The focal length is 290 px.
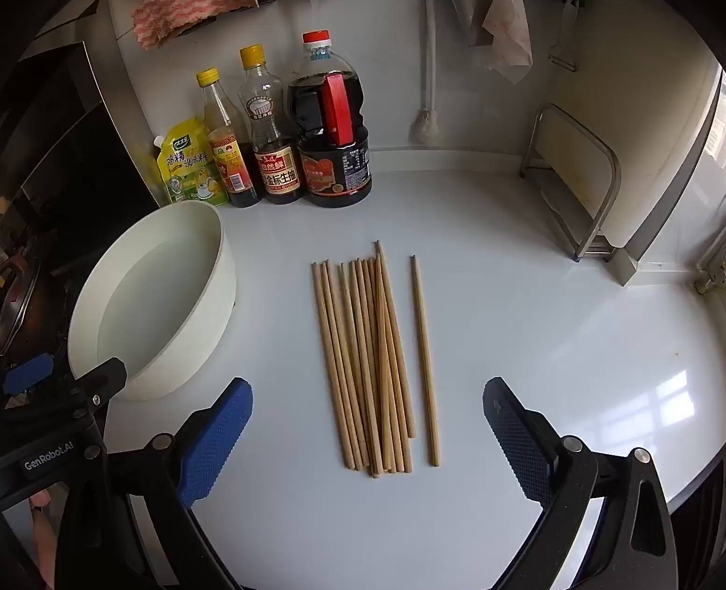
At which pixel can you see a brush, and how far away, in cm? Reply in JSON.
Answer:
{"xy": [427, 126], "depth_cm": 38.8}

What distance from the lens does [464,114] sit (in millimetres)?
379

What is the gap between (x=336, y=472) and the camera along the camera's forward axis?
216 mm

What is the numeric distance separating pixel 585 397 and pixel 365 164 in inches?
16.04

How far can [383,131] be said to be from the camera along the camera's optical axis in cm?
41.7

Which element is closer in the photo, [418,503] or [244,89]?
[418,503]

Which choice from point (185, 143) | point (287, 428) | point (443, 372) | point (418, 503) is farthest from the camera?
point (185, 143)

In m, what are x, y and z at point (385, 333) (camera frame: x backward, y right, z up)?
(-0.287, 0.022, -0.039)

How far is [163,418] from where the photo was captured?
0.24m

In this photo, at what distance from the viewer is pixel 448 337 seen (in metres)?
0.28

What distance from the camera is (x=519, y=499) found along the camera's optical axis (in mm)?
181

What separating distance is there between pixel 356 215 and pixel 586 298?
0.34 m

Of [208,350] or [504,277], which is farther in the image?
[504,277]

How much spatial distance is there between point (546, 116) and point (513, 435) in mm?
481

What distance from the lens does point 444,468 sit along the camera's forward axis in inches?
8.25

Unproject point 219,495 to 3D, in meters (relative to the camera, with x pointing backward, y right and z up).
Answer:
(-0.200, -0.140, -0.191)

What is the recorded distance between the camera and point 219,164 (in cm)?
37.0

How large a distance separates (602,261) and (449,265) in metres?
0.26

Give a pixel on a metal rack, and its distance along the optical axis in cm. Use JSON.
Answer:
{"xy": [576, 177], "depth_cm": 29.6}
